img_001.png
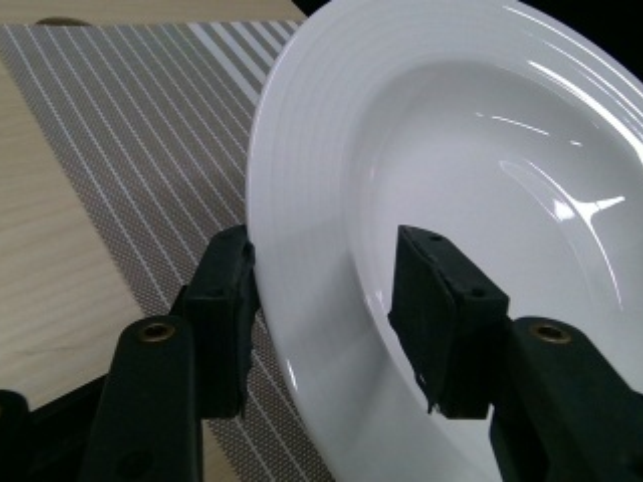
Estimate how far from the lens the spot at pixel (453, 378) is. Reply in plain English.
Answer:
Along the camera's viewing axis, the spot at pixel (453, 378) is 8cm out.
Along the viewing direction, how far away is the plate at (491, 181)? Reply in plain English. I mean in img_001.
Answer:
The plate at (491, 181) appears at a camera distance of 18cm.
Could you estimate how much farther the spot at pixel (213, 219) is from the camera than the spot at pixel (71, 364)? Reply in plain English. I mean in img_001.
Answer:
From the viewpoint, the spot at pixel (213, 219) is farther than the spot at pixel (71, 364) by approximately 8cm.
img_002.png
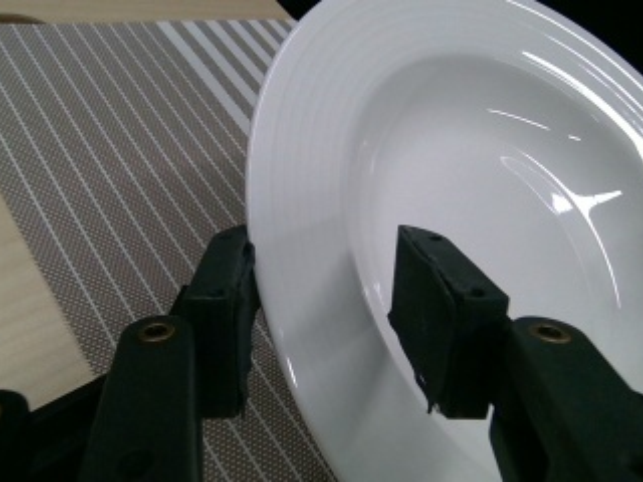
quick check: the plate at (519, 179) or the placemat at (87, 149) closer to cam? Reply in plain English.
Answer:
Looking at the plate at (519, 179) and the placemat at (87, 149), the camera sits closer to the plate.
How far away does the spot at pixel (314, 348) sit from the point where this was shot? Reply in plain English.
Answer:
The distance from the camera to the spot at pixel (314, 348) is 9cm.
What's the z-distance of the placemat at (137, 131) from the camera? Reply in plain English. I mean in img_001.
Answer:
The depth at the placemat at (137, 131) is 27cm.
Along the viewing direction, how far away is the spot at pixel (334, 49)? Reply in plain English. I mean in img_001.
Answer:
The spot at pixel (334, 49) appears at a camera distance of 12cm.
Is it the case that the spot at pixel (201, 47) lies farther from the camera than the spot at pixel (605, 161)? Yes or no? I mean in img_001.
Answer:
Yes
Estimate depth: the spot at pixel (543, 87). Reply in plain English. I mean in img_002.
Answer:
The spot at pixel (543, 87) sits 18cm from the camera.
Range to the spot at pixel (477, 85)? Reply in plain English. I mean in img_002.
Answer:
Relative to the camera, the spot at pixel (477, 85) sits at a depth of 17cm.
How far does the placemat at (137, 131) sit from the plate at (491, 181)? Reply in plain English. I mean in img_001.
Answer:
Going straight from the plate at (491, 181) to the placemat at (137, 131) covers 22cm.
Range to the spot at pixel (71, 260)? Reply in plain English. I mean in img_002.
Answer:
The camera is separated from the spot at pixel (71, 260) by 20cm.
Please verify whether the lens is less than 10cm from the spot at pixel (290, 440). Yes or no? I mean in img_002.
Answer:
No
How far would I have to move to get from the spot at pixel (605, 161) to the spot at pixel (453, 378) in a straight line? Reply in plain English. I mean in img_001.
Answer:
The straight-line distance between the spot at pixel (605, 161) and the spot at pixel (453, 378) is 16cm.
